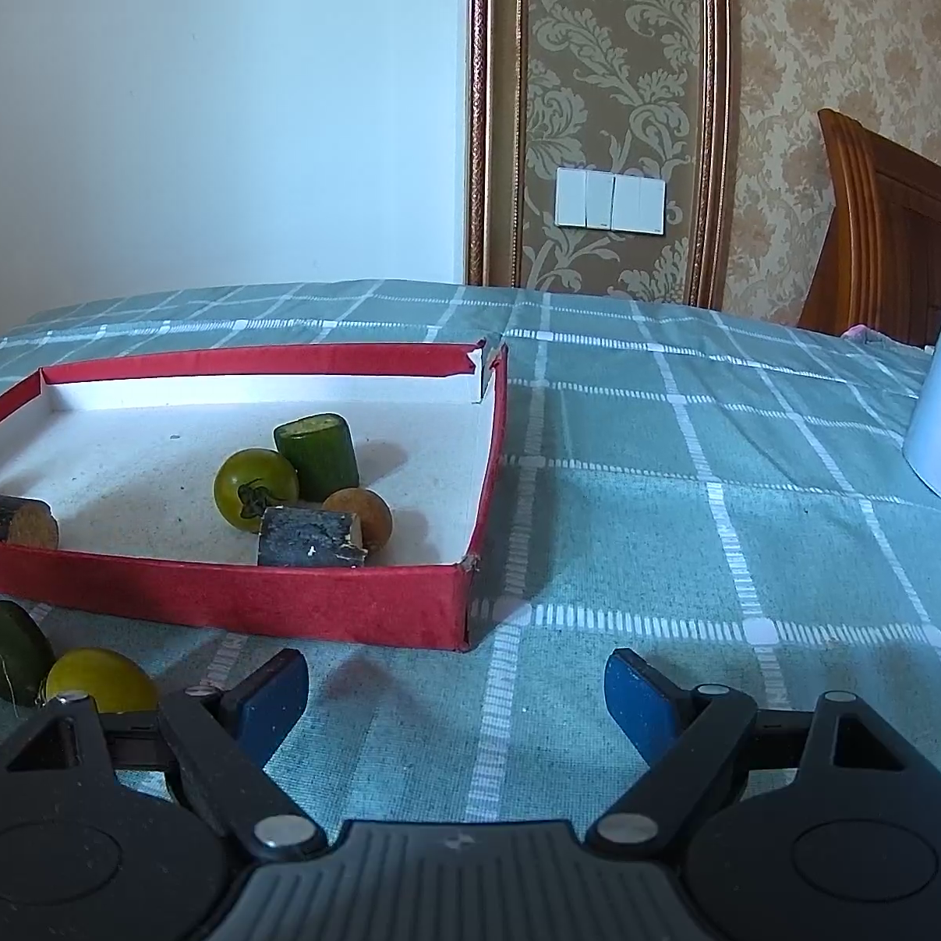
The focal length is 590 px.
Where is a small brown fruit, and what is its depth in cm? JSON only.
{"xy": [378, 511], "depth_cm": 20.8}
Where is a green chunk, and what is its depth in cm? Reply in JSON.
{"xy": [5, 652], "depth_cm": 13.9}
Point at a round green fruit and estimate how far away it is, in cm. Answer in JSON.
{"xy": [257, 480], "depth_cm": 21.1}
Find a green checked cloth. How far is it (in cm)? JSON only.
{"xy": [707, 497], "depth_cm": 25.6}
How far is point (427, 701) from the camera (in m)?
0.164
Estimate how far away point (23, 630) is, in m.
0.148
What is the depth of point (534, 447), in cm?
29.0
